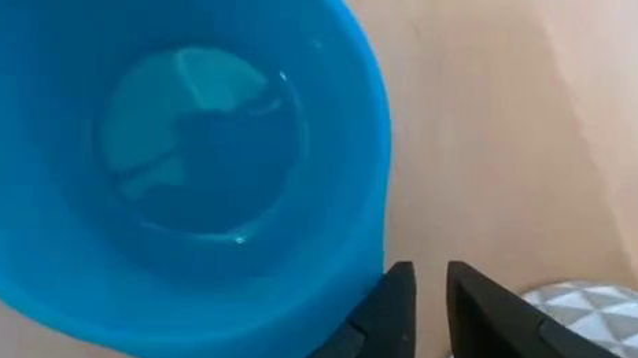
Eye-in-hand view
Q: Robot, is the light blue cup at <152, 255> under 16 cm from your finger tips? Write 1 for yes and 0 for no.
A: 1
